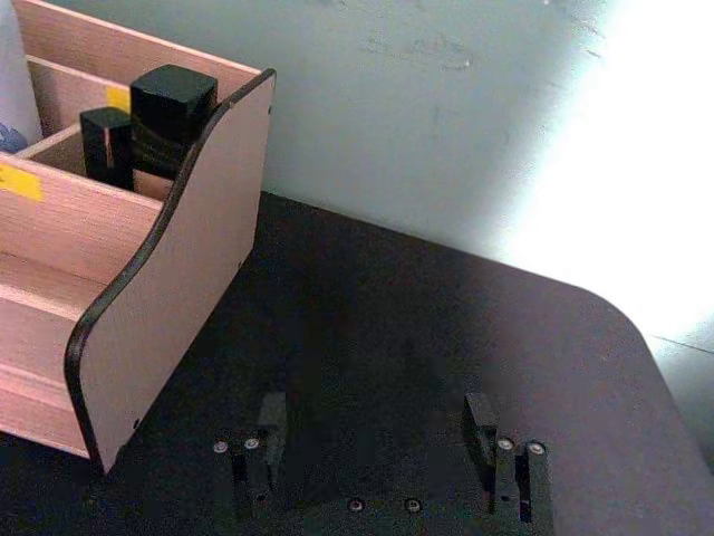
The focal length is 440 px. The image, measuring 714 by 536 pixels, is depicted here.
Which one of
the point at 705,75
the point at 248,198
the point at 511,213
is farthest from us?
the point at 511,213

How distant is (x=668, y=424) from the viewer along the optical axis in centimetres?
31.2

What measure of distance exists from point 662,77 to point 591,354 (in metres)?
0.215

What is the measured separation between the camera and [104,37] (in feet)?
0.862

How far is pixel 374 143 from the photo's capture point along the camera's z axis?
384 mm

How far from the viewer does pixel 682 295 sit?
429 millimetres

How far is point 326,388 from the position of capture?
0.267m

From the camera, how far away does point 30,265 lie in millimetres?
228

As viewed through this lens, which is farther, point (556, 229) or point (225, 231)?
point (556, 229)

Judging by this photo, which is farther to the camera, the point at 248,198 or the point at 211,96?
the point at 248,198

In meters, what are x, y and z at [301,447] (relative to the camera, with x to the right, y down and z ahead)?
(-0.028, 0.096, 0.235)

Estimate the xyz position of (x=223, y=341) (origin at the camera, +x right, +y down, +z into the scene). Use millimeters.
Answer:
(-82, 46, 275)

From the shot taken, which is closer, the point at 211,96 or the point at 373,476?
the point at 211,96

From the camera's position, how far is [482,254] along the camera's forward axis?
1.426 feet

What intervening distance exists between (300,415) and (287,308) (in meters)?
0.083

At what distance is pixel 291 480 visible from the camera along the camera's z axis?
0.724ft

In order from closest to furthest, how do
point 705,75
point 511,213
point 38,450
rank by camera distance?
point 38,450 < point 705,75 < point 511,213

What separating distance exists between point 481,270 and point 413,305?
3.67 inches

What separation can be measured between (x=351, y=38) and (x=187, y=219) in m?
0.216

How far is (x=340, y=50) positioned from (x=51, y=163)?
0.221 meters

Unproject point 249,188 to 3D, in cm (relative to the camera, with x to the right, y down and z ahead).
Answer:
(-6.9, -5.2, 28.8)

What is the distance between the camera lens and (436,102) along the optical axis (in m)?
0.355

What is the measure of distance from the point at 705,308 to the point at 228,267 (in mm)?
459
